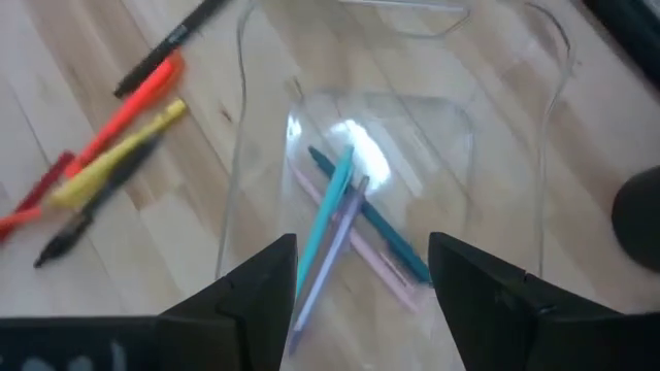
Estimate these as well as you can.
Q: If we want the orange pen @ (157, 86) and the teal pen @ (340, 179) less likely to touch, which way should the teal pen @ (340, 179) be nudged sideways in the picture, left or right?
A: right
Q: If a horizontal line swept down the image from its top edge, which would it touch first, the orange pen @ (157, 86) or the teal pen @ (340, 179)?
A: the orange pen
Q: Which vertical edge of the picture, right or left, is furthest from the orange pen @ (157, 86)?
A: right
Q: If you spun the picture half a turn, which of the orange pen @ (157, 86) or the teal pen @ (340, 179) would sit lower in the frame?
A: the orange pen
